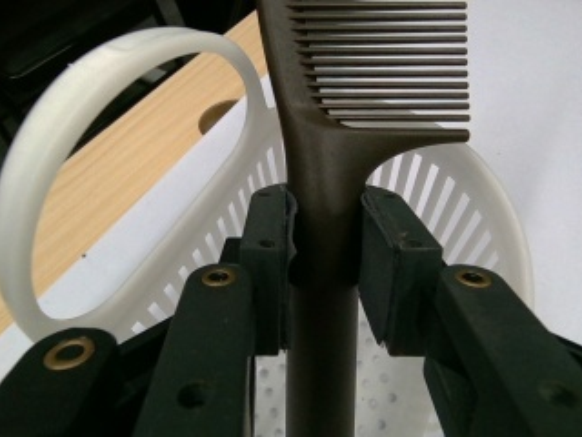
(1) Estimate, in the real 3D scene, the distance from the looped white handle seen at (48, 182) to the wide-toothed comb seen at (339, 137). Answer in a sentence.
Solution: I get 63 millimeters.
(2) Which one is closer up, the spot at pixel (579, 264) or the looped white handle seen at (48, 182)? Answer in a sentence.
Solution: The closer one is the looped white handle seen at (48, 182).
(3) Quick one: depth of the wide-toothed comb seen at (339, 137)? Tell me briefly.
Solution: Looks like 98 millimeters.
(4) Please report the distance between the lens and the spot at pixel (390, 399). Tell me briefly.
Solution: Depth: 163 millimeters.
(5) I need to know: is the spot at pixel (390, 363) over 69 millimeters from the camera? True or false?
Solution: true
